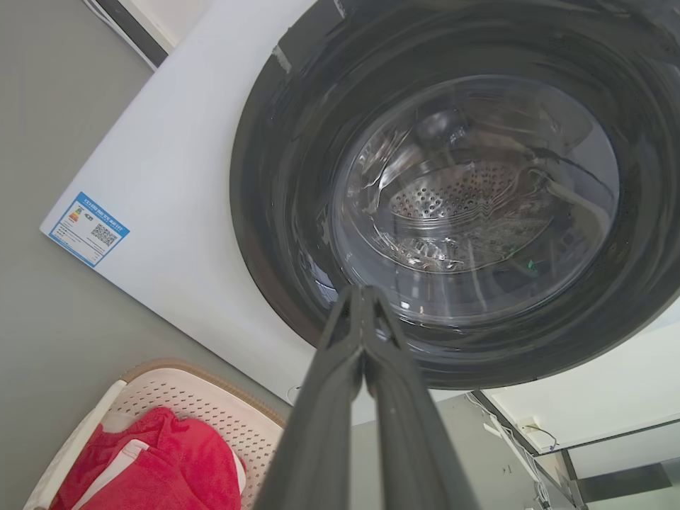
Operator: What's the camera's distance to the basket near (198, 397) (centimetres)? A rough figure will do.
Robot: 41
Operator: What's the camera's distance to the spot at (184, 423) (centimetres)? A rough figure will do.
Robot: 42
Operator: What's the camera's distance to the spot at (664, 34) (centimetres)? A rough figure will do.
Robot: 22
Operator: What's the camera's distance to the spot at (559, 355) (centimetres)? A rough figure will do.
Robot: 40
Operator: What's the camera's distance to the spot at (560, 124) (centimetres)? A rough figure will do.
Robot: 29
